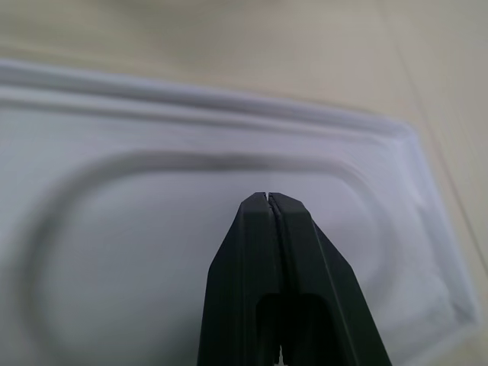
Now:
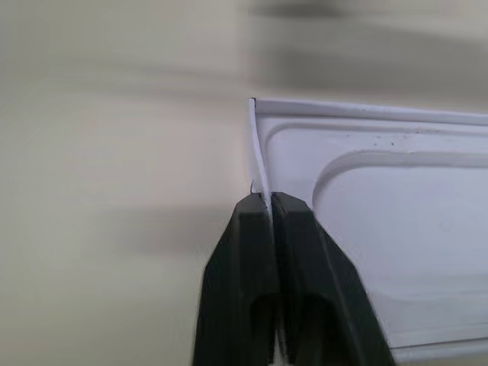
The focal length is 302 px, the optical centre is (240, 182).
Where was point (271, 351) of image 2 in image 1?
on the gripper
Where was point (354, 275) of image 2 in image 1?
on the gripper
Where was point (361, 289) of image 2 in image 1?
on the gripper
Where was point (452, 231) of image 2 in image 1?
hidden
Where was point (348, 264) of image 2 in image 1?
on the gripper
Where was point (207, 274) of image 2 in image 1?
on the gripper
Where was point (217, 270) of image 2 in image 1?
on the gripper
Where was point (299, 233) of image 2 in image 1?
on the gripper
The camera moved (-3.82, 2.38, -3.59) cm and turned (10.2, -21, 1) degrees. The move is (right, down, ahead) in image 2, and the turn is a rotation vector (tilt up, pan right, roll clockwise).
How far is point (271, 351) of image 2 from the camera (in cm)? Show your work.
In image 1: it moves with the camera, so can't triangulate
Depth by eye ≈ 6.3 cm
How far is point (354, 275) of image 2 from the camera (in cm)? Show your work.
In image 1: it moves with the camera, so can't triangulate
Depth by eye ≈ 6.4 cm
